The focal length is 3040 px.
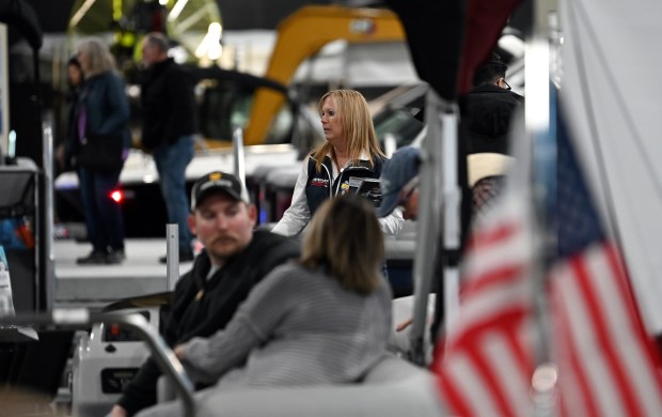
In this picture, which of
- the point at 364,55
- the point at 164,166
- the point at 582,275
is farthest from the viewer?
the point at 364,55

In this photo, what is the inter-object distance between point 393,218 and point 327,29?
99.0ft

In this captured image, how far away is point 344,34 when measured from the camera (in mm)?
44231

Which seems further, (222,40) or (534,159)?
(222,40)

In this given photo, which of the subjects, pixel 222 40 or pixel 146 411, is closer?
pixel 146 411

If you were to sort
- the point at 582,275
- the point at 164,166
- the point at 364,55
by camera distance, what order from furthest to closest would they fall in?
the point at 364,55 > the point at 164,166 > the point at 582,275

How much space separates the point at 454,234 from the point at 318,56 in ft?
133

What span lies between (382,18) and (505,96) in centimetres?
3027

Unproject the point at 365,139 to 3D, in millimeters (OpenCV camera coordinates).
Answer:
(173, -342, 15124)

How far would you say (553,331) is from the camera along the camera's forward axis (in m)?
9.52

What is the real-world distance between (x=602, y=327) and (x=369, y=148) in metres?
5.61

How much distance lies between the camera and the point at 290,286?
401 inches

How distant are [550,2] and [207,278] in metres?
2.05

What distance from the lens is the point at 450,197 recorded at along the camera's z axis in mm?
10439

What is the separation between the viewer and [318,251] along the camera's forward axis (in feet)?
33.9

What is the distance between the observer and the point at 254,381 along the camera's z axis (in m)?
10.1

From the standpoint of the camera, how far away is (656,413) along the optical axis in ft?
31.8

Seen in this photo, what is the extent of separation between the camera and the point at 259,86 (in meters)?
37.3

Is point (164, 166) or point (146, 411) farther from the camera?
point (164, 166)

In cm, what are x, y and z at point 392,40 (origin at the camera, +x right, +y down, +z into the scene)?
(93, -256, 4633)

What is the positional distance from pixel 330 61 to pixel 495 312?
41755 millimetres

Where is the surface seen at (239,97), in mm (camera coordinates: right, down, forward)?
(-1395, -1689, 46489)

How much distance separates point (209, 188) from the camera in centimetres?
1120
